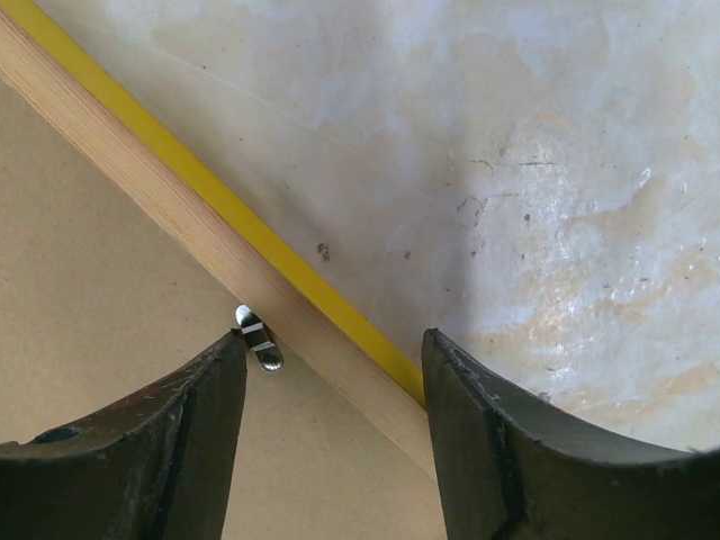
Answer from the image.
The spot at pixel (257, 440) sits 6 inches from the camera.
The distance between the lens and the spot at pixel (485, 356) is 6 inches.
The camera's distance to the spot at pixel (484, 317) comes out to 6 inches.
Relative to the camera, the spot at pixel (531, 194) sits at a depth of 5 inches.
When the spot at pixel (282, 390) and the spot at pixel (678, 485) are compared by camera distance, the farther is the spot at pixel (282, 390).
By my estimate, the spot at pixel (27, 224) is 6 inches from the camera.
